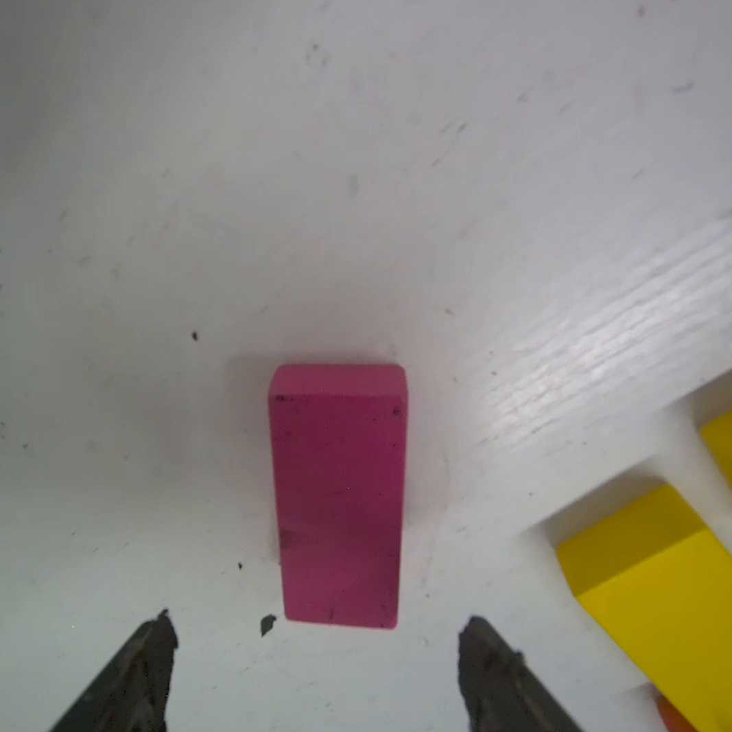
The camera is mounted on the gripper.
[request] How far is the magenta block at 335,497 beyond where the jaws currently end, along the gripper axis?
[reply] Around 1.8 centimeters forward.
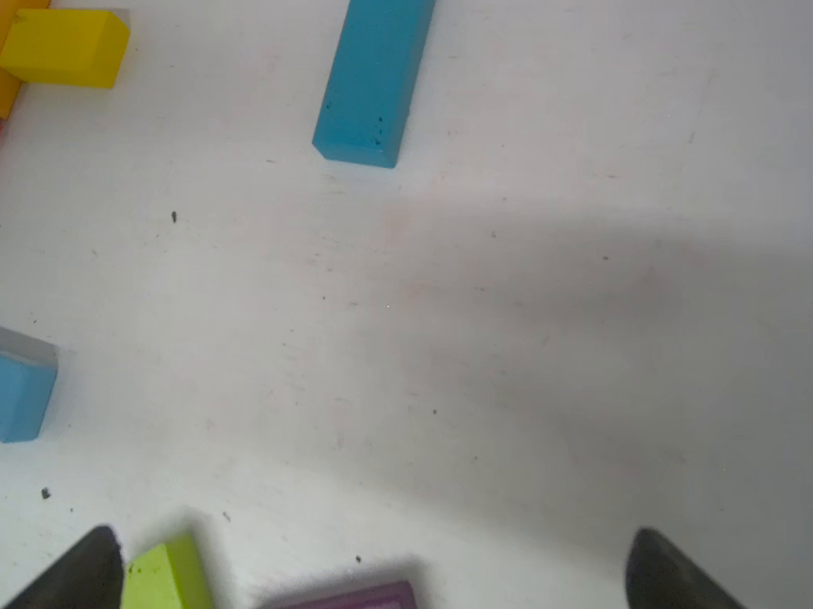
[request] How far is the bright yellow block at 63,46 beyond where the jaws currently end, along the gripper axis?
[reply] Around 19.5 centimeters forward.
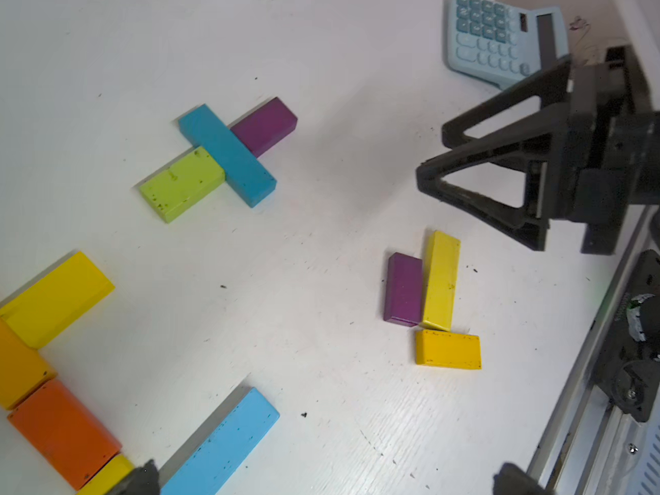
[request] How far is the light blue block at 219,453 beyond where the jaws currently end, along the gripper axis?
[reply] Around 9.9 centimeters forward.
